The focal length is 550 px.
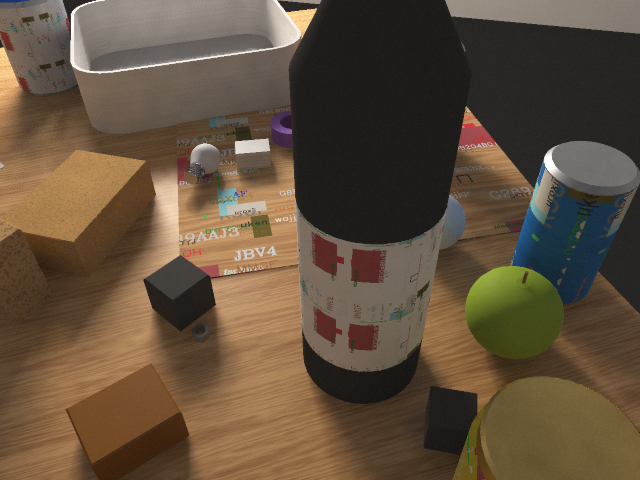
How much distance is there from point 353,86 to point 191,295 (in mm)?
251

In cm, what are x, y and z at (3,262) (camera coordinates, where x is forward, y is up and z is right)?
(41.6, -1.7, -24.0)

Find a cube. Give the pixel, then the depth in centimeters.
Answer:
(180, 292), 42.2 centimeters

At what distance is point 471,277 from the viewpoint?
0.482 meters

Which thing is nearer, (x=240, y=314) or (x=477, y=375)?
(x=477, y=375)

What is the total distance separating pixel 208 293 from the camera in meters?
0.445

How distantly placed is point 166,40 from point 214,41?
0.239 feet

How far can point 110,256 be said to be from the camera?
50.6 cm

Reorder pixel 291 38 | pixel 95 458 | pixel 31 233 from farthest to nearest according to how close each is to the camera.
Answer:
1. pixel 291 38
2. pixel 31 233
3. pixel 95 458

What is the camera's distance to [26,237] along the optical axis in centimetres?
46.9

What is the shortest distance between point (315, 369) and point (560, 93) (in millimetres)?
2589

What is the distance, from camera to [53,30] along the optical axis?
0.690 meters

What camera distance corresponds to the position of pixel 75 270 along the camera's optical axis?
48.2 cm

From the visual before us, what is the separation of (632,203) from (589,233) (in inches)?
72.08

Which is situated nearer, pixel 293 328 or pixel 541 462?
pixel 541 462

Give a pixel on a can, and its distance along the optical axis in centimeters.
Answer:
[575,214], 39.2 centimeters

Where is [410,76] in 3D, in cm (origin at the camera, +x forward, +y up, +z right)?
(23.2, 6.9, 3.8)

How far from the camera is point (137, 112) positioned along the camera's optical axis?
0.652 meters

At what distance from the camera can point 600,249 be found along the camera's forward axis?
1.358ft
